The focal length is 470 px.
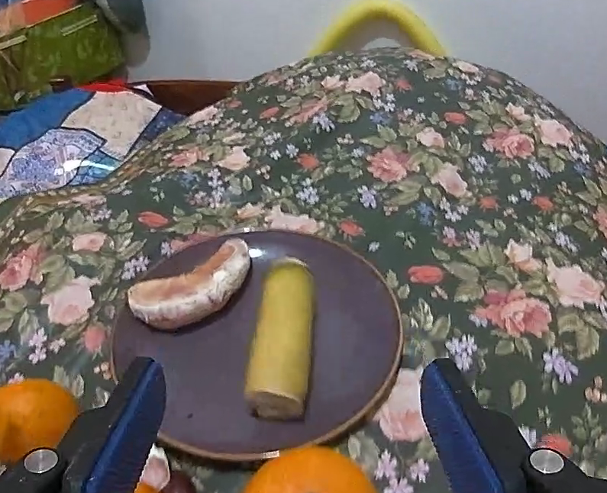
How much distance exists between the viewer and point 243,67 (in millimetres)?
1601

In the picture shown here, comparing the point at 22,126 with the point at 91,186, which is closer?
the point at 91,186

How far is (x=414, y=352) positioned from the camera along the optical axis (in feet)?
0.98

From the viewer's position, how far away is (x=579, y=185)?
1.574 ft

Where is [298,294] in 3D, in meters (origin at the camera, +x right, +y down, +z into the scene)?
(-0.003, 0.031, 0.308)

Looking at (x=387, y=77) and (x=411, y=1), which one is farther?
(x=411, y=1)

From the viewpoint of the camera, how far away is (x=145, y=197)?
1.505ft

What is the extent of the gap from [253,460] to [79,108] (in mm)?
1010

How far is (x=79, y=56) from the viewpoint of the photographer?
143.0 centimetres

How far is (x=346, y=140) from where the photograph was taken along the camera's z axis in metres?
0.53

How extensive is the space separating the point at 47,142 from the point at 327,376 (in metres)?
0.91

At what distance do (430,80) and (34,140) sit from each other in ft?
2.70

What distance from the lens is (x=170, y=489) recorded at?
8.77 inches

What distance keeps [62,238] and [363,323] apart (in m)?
0.28

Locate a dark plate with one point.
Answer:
[366, 304]

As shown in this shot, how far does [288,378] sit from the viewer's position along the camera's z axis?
0.26m

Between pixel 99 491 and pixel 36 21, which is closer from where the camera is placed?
pixel 99 491

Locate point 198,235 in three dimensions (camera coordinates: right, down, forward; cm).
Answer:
(-9.5, -1.0, 42.0)
